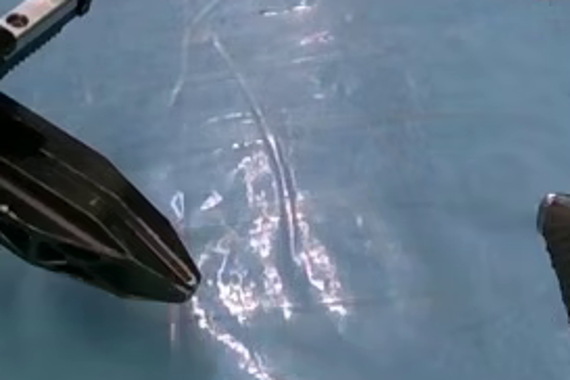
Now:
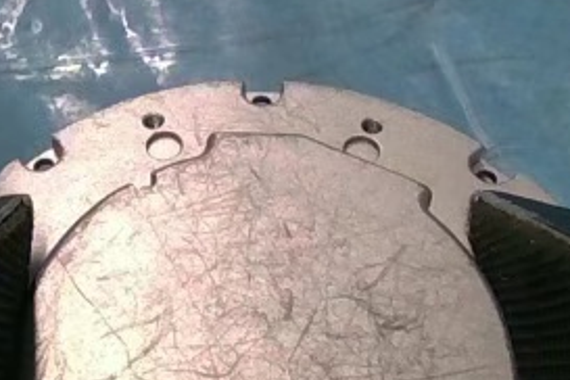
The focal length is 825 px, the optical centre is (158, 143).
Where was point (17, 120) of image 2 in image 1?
[222, 360]
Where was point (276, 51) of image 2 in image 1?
[439, 305]
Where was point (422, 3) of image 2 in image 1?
hidden
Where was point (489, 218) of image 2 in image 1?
on the gripper
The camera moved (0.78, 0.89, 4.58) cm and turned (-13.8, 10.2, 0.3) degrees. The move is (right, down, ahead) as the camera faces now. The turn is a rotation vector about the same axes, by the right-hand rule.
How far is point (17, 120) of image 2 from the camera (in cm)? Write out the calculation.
Same point in image 1: (222, 360)
Lens distortion: small
With the camera's turn undone = (222, 360) rotated by (13.8, -10.2, -0.3) degrees = (75, 156)
Disparity in x = 75 - 17 = 58 px
Pixels from centre = 75 - 158 = -83 px
Depth = (focal length × move right - pixels from centre × move ahead) / disparity = (825 × 0.78 - (-83) × 4.58) / 58 = (643.5 - (-380.14)) / 58 = 1023.64 / 58 = 17.6 cm
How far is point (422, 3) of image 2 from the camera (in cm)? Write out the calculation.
Same point in image 1: hidden, so can't triangulate
Depth ≈ 18.3 cm
